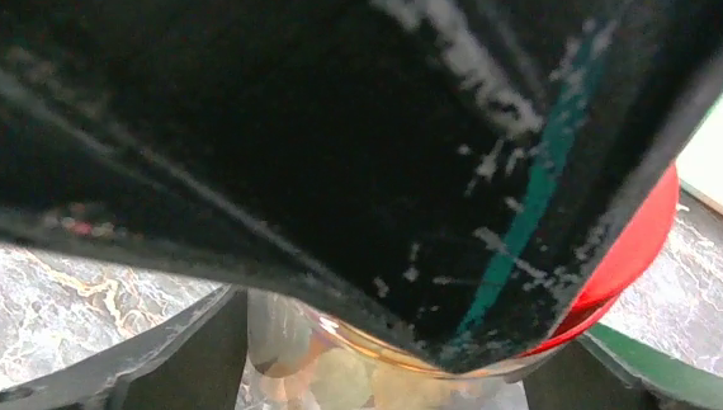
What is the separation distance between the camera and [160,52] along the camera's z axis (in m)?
0.04

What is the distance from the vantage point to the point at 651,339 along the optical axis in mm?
208

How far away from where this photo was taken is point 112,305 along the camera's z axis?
0.18 metres

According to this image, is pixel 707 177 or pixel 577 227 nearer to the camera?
pixel 577 227

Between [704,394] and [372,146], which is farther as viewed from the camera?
[704,394]

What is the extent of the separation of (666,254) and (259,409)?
184 mm

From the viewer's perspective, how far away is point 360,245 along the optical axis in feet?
0.15

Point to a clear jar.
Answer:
(359, 399)

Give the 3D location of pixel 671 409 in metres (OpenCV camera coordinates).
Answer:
(0.039, 0.026, 0.066)

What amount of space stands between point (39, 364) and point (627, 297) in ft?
0.70

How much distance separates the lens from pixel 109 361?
0.09 meters

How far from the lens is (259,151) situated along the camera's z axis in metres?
0.04

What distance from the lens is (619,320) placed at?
211mm

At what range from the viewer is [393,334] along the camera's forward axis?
2.14 inches

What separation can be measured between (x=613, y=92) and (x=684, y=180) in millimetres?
227

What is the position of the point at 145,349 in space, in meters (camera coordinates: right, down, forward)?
(-0.038, 0.025, 0.096)

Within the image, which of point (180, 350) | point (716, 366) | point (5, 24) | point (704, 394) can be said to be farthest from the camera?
point (716, 366)

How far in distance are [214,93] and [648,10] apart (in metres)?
0.03
